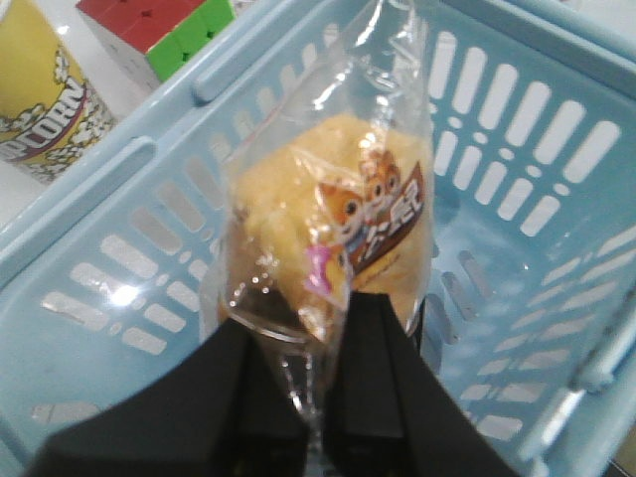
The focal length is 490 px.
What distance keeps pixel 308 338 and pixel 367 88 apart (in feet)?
0.25

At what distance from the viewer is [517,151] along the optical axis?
301 mm

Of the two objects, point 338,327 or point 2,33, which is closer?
point 338,327

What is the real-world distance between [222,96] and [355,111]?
137 mm

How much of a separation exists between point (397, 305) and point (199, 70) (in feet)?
0.52

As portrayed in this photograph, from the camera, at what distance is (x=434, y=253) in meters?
0.37

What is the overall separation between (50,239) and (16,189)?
271mm

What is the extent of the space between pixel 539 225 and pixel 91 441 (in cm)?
32.2

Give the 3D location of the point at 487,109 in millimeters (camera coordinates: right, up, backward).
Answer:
(101, 64, -292)

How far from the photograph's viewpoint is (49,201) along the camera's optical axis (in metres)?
0.22

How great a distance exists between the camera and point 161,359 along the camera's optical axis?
34.4 cm

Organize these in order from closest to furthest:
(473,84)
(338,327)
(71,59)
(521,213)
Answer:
(338,327)
(473,84)
(521,213)
(71,59)

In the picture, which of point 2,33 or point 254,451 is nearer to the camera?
point 254,451

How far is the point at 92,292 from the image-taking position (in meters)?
0.25

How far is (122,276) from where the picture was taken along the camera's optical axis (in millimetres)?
266

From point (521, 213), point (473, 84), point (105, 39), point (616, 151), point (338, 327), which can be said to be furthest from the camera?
point (105, 39)

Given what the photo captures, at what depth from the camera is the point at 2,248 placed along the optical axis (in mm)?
209

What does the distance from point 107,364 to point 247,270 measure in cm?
22.1

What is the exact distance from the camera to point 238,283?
0.10 metres

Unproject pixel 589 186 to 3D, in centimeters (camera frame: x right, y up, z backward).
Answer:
(15.1, 1.7, -27.5)

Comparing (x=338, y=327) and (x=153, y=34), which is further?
(x=153, y=34)

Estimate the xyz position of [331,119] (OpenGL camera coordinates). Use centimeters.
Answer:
(0.3, 2.6, -12.9)

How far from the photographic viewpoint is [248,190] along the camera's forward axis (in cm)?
11.1
